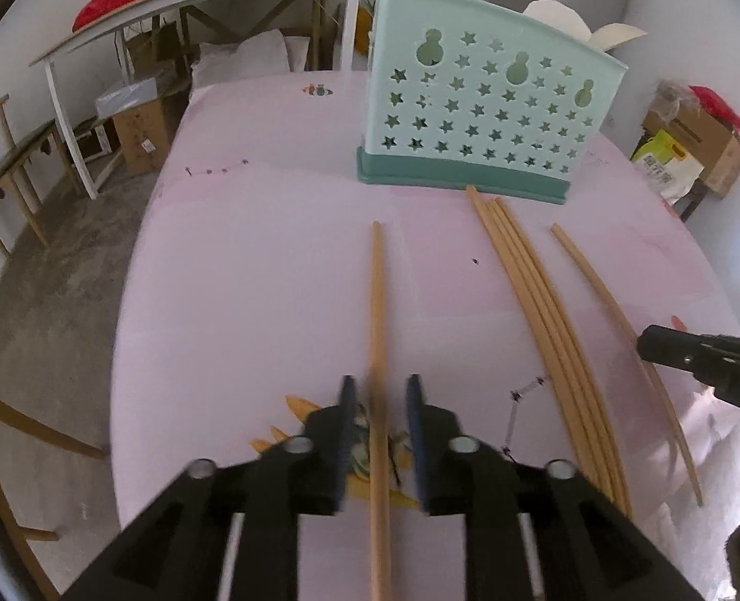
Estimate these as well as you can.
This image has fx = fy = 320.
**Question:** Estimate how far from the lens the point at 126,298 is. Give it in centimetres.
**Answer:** 15.2

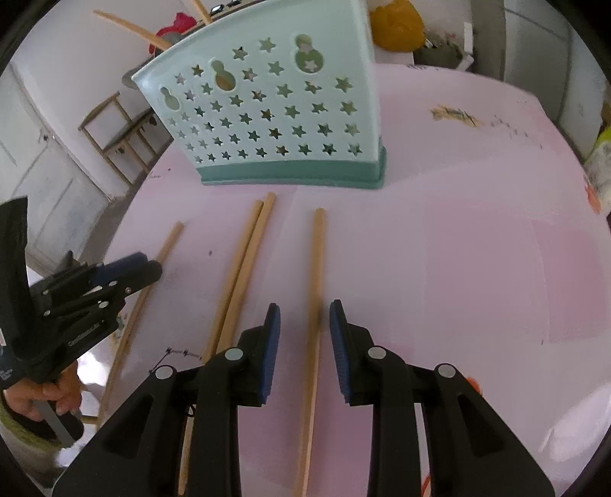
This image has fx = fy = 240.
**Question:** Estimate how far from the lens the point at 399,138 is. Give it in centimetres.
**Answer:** 18.6

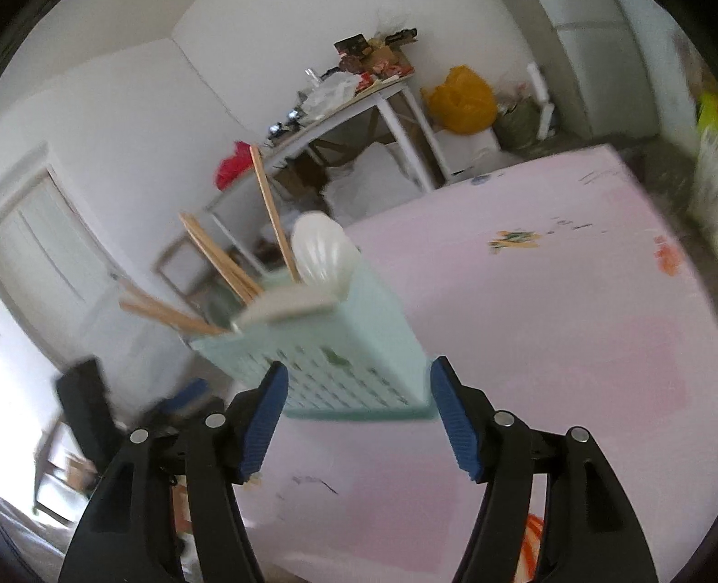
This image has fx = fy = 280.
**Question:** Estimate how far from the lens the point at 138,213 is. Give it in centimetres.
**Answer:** 150.0

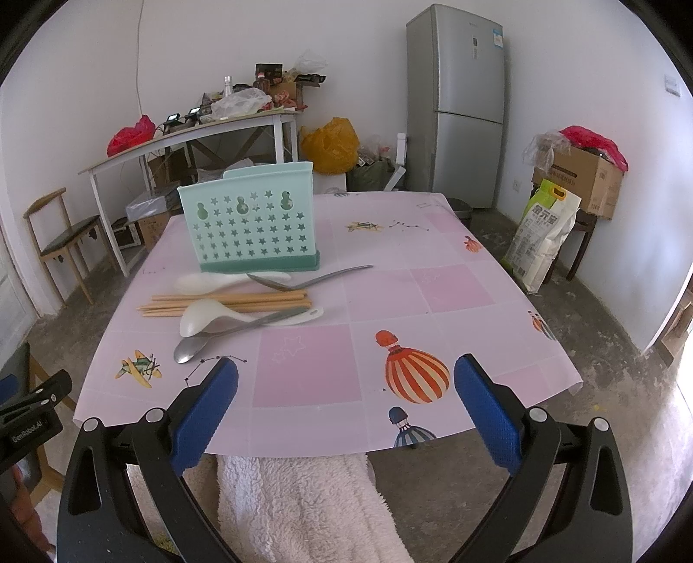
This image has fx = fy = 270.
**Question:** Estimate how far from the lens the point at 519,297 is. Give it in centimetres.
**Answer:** 29.5

